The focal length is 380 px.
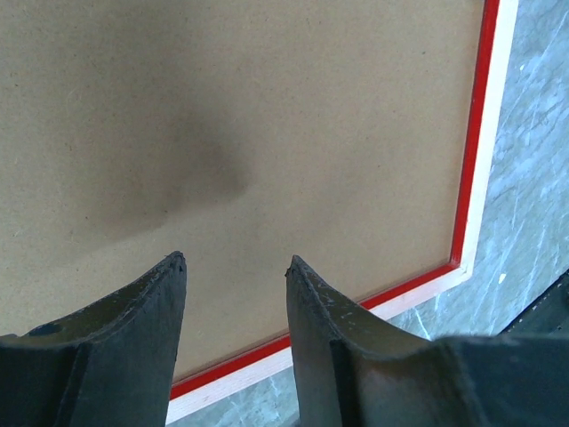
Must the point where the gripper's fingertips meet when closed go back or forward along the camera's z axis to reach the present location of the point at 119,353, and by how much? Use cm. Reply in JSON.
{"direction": "back", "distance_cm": 7.5}

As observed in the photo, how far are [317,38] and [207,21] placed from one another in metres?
0.051

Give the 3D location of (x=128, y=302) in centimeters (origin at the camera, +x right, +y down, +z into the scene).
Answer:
(-3.8, 2.2, 9.0)

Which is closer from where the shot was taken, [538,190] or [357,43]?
[357,43]

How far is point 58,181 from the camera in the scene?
13.7 centimetres

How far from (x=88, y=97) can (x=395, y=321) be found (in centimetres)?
25.8

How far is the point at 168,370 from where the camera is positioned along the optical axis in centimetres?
11.6

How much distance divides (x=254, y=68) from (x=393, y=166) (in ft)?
0.333

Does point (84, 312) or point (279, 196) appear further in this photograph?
point (279, 196)

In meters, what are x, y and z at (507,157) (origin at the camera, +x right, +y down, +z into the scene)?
(0.162, -0.041, 0.293)

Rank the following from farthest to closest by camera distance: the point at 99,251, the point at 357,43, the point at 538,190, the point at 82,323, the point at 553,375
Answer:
the point at 538,190 → the point at 357,43 → the point at 99,251 → the point at 82,323 → the point at 553,375

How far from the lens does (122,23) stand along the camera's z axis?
130 millimetres

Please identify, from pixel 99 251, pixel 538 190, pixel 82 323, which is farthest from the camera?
pixel 538 190

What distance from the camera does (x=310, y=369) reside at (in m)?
0.091

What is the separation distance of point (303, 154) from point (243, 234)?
0.049 meters

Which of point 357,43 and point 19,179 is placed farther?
point 357,43

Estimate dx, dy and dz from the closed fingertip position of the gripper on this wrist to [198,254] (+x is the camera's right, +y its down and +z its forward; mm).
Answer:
(-22, 1, 31)

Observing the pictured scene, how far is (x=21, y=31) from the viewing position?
0.383ft

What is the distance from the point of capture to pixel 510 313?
1.282 feet

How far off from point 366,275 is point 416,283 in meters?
0.043

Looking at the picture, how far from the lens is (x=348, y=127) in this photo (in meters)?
0.196

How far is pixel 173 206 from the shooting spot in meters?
0.165

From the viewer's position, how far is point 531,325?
0.419 m

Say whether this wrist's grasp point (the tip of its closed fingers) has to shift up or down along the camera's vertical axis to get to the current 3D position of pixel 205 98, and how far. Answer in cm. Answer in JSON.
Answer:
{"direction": "up", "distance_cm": 6.5}

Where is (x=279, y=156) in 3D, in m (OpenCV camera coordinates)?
(-0.003, -0.027, 0.182)

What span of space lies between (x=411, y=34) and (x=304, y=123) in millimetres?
72

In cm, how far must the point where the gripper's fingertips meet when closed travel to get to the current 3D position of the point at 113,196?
5.7
